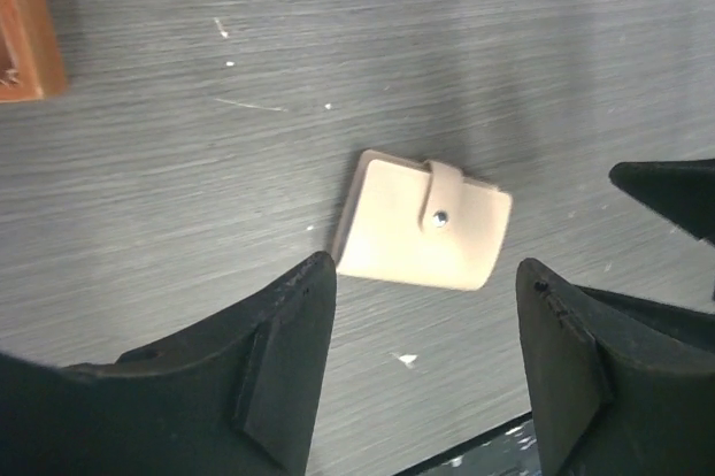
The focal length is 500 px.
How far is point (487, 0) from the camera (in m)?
0.308
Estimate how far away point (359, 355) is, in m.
0.339
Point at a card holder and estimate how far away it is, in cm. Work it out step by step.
Pixel: (423, 216)
Opposite edges: (412, 283), (433, 161)
Size in the image = sqrt((433 - 412)^2 + (283 - 161)^2) = 124 px
True size ≈ 7.7 cm
Depth = focal length * true size / size in the image = 500 * 7.7 / 124 = 31.0 cm
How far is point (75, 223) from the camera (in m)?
0.244
